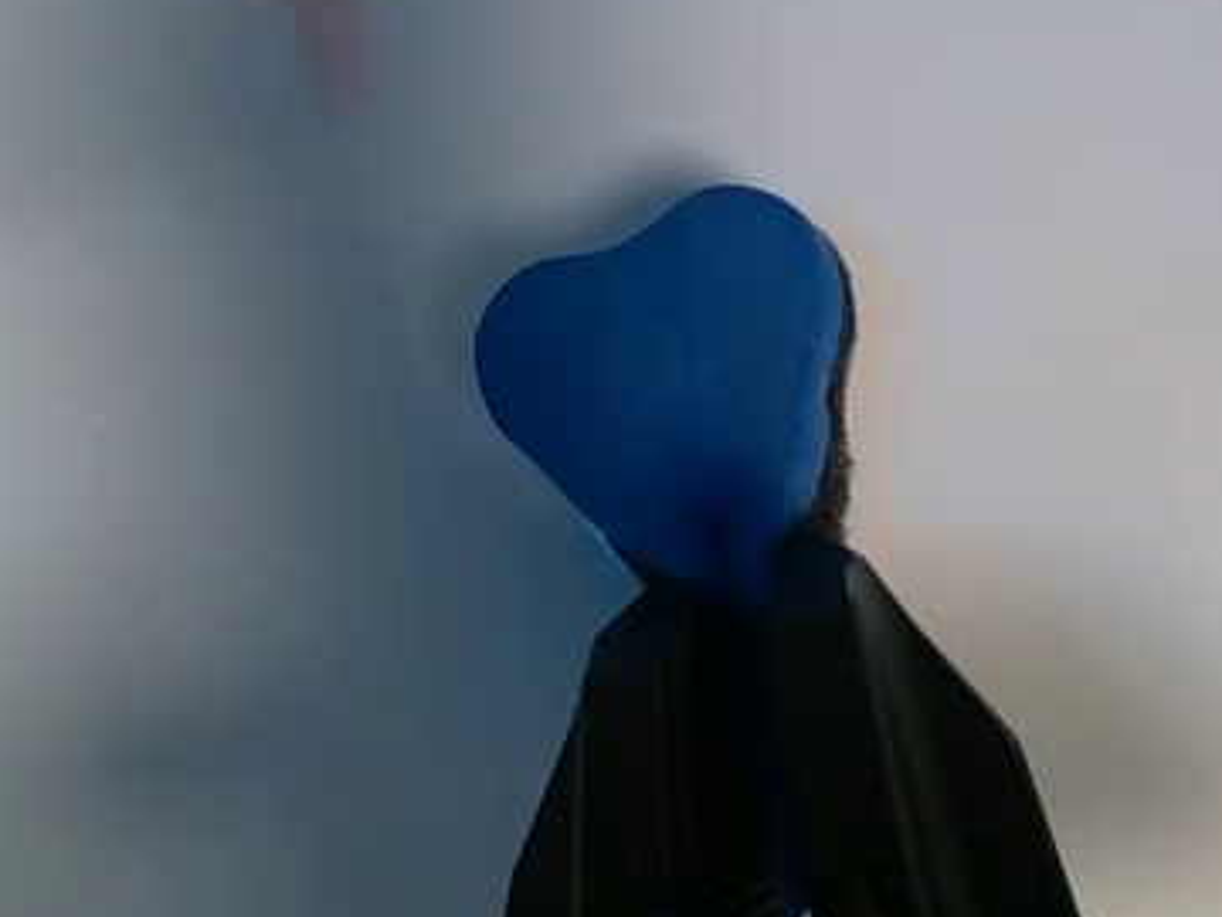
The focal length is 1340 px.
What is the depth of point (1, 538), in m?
0.182
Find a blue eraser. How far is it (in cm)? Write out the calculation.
Pixel: (680, 382)
Edge pixels: (568, 498), (836, 253)
Apparent span = √((836 - 568)² + (498 - 253)²) = 363 px
Physical span ≈ 3.7 cm
Distance = focal length · physical span / apparent span = 1340 · 3.7 / 363 = 13.7 cm
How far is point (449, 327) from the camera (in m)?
0.175
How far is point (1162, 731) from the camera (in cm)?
17.2
